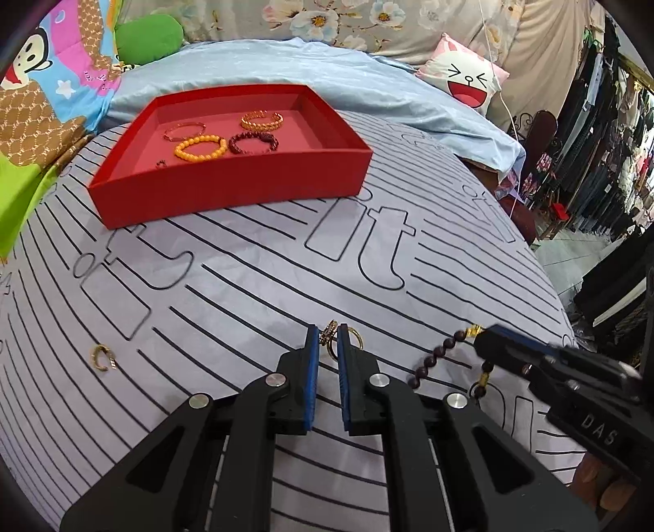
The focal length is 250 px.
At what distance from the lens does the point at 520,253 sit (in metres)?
0.24

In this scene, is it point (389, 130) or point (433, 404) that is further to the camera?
point (389, 130)

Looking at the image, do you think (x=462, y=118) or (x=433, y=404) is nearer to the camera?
(x=433, y=404)

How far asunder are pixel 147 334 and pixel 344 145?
238 mm

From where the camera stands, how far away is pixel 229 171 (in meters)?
0.17

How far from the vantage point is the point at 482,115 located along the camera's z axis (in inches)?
32.74

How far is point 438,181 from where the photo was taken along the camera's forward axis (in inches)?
11.39

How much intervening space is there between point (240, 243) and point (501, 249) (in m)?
0.27

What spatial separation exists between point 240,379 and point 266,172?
0.14 m

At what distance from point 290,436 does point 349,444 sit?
1.28 inches

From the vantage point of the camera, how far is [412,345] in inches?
6.06

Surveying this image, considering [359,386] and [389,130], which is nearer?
[359,386]

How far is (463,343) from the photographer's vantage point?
159mm

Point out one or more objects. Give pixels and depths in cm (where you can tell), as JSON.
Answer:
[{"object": "gold ring", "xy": [329, 332]}, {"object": "red tray", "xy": [229, 200], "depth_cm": 18.9}]

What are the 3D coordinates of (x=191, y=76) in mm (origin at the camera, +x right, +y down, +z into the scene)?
(-285, -397, 356)

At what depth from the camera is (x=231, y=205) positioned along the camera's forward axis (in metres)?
0.19

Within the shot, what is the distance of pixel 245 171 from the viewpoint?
17.1 centimetres

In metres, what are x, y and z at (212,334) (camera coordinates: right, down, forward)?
(-0.068, 0.041, 0.135)
